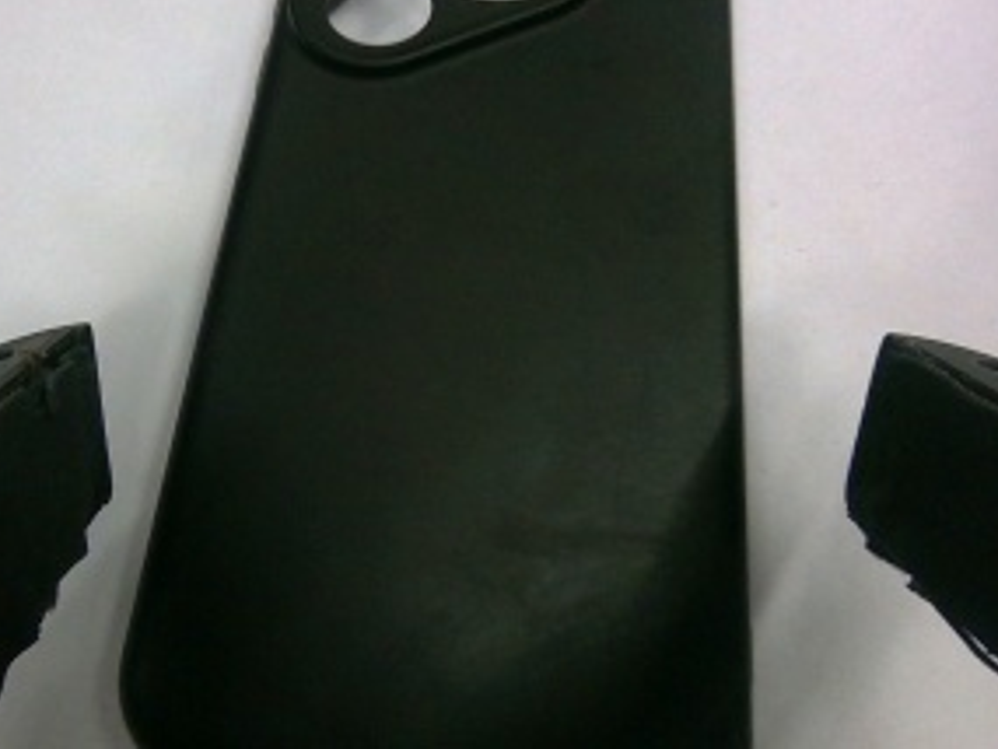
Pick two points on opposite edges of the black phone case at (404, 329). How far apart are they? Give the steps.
Real size ≈ 7.3 cm
Opposite edges: (204, 329), (737, 329)
Apparent size = 737 − 204 = 533 px
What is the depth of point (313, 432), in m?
0.10
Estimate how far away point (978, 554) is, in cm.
7.2
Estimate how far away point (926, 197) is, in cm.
12.2
